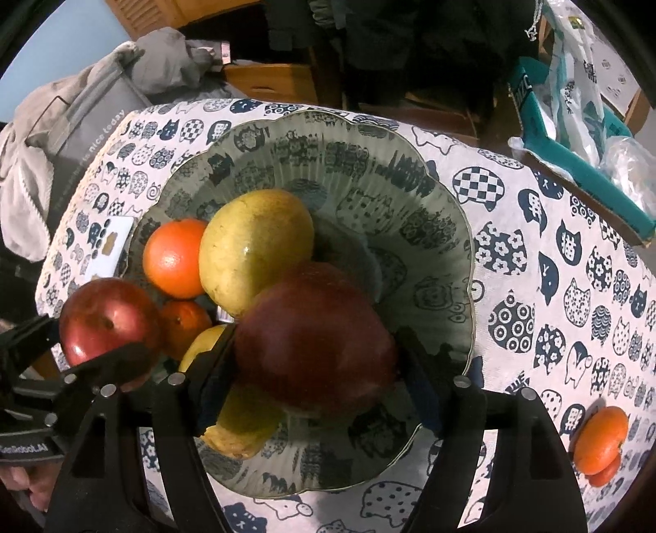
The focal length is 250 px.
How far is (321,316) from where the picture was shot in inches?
3.54

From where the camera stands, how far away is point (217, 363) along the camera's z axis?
3.27 inches

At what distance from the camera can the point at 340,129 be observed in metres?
0.189

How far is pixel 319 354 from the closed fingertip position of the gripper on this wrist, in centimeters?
4.7

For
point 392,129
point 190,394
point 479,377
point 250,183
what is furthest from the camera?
point 250,183

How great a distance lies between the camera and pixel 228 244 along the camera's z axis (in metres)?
0.119

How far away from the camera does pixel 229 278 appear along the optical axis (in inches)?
4.69

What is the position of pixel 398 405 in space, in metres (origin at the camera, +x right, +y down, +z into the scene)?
(0.047, 0.080, 0.124)

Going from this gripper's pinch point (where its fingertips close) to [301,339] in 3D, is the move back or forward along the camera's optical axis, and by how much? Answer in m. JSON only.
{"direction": "back", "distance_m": 0.044}

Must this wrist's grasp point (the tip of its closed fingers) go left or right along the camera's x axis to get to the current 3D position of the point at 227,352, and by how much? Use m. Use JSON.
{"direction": "left", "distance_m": 0.036}

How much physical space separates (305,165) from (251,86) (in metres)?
0.666

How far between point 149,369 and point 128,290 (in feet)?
0.159

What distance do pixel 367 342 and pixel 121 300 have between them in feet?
0.432

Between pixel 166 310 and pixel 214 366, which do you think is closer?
pixel 214 366

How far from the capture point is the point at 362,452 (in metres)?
0.120

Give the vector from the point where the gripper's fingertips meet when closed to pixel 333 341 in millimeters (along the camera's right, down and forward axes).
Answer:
(4, -10, -45)

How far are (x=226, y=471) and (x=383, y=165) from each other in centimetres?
27.0

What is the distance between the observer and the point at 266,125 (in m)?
0.209

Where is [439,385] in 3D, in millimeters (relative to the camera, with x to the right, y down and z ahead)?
(40, 40, 70)

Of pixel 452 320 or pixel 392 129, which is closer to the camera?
pixel 452 320

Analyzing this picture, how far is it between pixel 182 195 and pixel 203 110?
0.135 m

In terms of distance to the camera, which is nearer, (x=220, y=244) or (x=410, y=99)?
(x=220, y=244)

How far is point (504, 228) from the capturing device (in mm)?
135

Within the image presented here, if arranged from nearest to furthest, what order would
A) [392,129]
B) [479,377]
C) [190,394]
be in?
[190,394] < [479,377] < [392,129]

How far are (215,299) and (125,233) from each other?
0.211m

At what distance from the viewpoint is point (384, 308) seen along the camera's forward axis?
0.153 m

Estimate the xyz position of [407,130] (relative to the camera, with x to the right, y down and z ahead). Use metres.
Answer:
(0.075, -0.112, 0.180)
